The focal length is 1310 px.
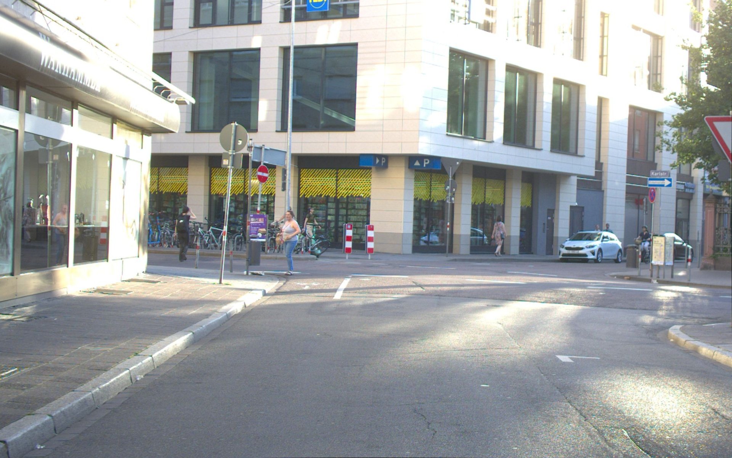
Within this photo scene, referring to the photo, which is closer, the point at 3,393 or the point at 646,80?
the point at 3,393

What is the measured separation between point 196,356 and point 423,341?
3139 millimetres

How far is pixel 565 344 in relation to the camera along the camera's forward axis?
1611 cm

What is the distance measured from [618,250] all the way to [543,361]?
45.0 metres

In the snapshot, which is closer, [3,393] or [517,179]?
[3,393]

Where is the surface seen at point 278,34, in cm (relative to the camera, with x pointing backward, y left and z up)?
(-5285, 346, 763)

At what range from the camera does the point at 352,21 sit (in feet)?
167

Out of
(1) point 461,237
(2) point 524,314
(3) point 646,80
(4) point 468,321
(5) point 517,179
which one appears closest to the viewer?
(4) point 468,321

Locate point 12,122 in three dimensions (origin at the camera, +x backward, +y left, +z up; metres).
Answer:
(-16.98, 4.56, 1.31)

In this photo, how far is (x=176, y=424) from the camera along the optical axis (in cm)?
954

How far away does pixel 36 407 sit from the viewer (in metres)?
9.49

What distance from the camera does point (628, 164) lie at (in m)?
69.1

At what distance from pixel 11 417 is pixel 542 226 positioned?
177 ft

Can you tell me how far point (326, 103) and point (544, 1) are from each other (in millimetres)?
22443

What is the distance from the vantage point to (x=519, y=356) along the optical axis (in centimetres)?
1437

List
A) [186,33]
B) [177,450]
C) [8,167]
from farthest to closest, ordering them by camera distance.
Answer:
[186,33]
[8,167]
[177,450]

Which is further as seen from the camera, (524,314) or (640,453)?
(524,314)

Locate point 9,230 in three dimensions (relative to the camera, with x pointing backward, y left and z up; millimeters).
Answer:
(-16916, 4589, -83)

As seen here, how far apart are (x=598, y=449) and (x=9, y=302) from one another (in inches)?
406

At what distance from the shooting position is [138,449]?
8.49m

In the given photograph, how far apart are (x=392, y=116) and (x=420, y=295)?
25.5m

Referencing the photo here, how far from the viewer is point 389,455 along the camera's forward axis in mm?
8159

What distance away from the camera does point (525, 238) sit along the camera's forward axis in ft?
194
